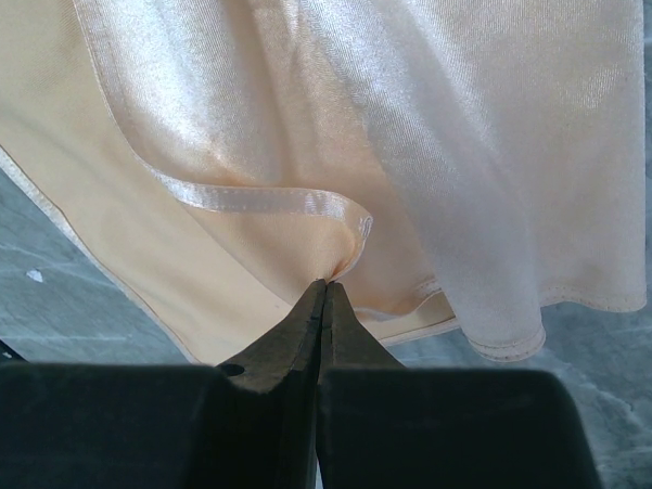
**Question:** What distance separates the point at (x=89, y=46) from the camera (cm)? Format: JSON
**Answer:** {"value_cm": 15}

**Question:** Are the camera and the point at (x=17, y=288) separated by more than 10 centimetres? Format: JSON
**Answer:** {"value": true}

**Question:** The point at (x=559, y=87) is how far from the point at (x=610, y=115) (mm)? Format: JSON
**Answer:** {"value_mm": 19}

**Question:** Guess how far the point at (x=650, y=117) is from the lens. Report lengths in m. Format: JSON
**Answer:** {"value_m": 0.14}

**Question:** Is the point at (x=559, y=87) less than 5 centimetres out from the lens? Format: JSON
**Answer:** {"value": false}

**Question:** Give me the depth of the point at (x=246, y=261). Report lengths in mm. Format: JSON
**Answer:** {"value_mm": 167}

